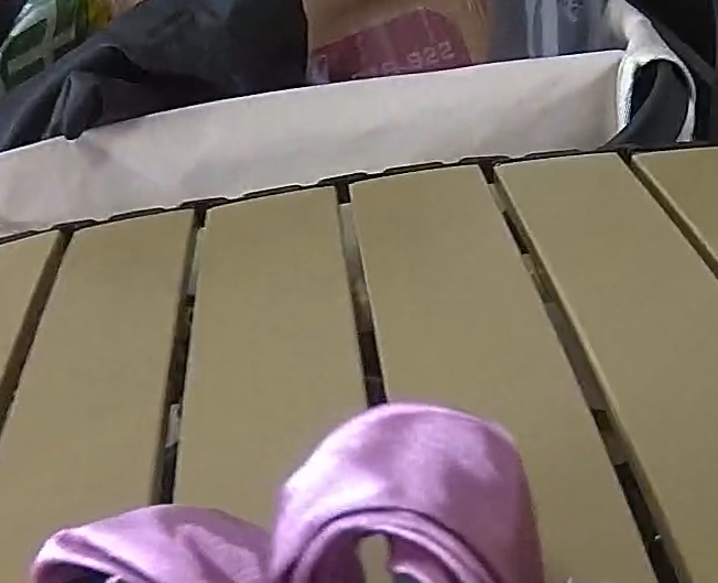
Range to the surface at [477, 177]?
(A) 33 centimetres
(B) 59 centimetres
=> (A)
Measured from the camera, is the surface at [441, 254] farther than the surface at [630, 477]?
(A) No
(B) Yes
=> (B)
Is the surface at [300, 169] nearer the camera than the surface at [565, 411] is?
(A) No
(B) Yes
=> (A)
In this picture, how far from the camera is the surface at [295, 279]?
(A) 58 centimetres
(B) 118 centimetres
(C) 29 centimetres
=> (C)
distance camera the surface at [673, 457]
(A) 20 centimetres
(B) 28 centimetres
=> (A)
